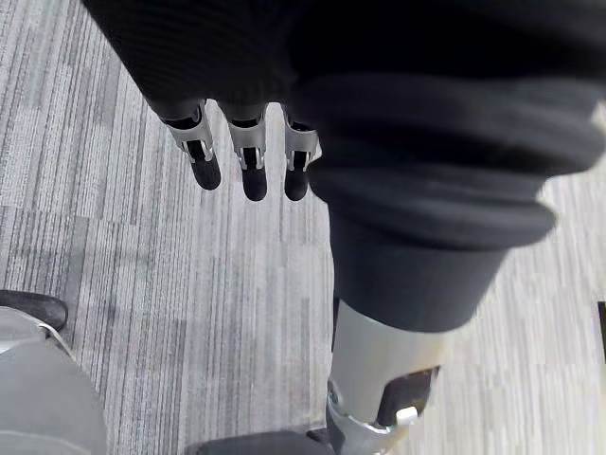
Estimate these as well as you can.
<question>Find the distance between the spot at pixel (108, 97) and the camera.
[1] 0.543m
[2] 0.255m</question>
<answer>1</answer>
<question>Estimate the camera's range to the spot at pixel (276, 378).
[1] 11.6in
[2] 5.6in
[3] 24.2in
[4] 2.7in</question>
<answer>3</answer>
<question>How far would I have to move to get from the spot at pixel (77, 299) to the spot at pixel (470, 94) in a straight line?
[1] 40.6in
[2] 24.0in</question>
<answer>2</answer>
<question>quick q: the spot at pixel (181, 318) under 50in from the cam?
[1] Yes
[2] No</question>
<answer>1</answer>
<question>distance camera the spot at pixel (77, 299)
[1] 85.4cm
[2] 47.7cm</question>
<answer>2</answer>
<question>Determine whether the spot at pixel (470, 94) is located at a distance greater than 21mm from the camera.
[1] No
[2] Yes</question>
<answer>2</answer>
